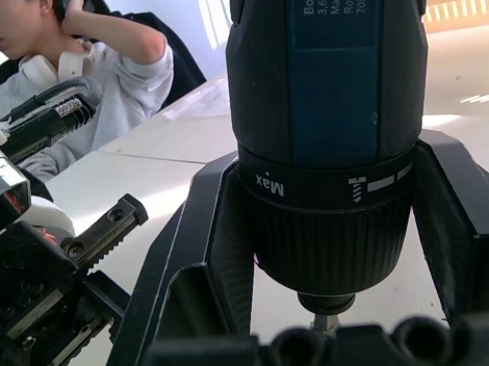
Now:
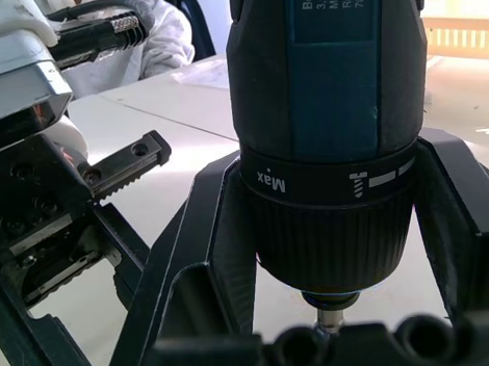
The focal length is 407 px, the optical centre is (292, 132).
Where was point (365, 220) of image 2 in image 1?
on the gripper
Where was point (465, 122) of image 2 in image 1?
[449, 95]
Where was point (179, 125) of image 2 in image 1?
[174, 163]
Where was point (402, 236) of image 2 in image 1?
on the gripper
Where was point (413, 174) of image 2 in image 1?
on the gripper
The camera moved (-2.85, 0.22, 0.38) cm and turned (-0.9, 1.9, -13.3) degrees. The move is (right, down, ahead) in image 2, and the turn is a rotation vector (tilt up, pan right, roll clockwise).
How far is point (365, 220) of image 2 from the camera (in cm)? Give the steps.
Same point in image 1: it moves with the camera, so can't triangulate
Depth ≈ 7.7 cm
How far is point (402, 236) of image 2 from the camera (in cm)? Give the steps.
Same point in image 1: it moves with the camera, so can't triangulate
Depth ≈ 8.9 cm
